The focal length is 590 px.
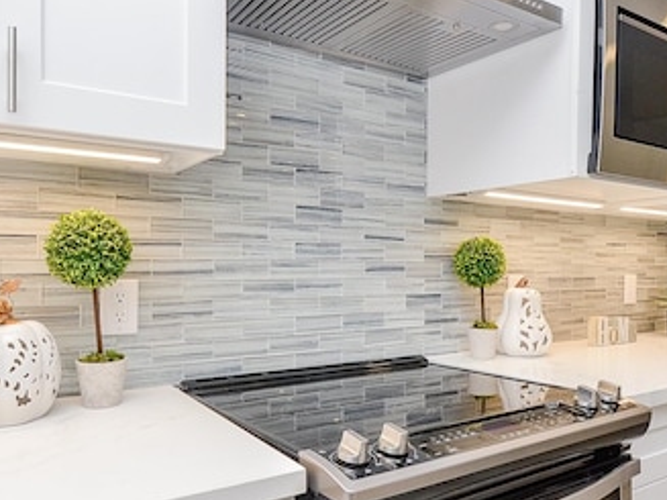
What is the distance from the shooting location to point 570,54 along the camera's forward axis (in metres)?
1.41

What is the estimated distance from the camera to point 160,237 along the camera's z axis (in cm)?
139

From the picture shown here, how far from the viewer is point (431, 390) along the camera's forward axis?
138 centimetres

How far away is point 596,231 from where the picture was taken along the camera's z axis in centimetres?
229

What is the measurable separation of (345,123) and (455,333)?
2.47ft

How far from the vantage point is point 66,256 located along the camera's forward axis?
3.73 ft

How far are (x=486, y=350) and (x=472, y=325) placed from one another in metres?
0.14

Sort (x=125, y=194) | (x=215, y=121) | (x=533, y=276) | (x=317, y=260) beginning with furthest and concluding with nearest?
(x=533, y=276) > (x=317, y=260) > (x=125, y=194) > (x=215, y=121)

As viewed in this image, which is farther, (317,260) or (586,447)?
(317,260)

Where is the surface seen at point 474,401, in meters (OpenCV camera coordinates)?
(0.31, 0.33, 1.27)

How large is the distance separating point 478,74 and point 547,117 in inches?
10.9

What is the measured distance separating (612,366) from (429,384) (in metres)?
0.60

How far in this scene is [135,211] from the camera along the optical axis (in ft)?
4.45

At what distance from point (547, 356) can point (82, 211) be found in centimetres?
137

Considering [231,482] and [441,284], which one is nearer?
[231,482]

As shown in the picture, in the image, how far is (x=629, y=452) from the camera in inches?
51.1

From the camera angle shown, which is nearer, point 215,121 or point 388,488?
point 388,488

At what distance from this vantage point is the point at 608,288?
2.33m

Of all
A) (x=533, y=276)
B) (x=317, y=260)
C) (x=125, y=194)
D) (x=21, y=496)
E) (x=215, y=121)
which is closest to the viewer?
(x=21, y=496)

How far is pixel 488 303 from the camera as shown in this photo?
6.38ft

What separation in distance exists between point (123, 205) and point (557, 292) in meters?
1.54

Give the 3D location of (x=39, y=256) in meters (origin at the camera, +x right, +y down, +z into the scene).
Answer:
(-0.61, 0.01, 1.26)

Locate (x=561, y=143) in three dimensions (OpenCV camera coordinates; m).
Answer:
(0.56, -0.26, 1.43)
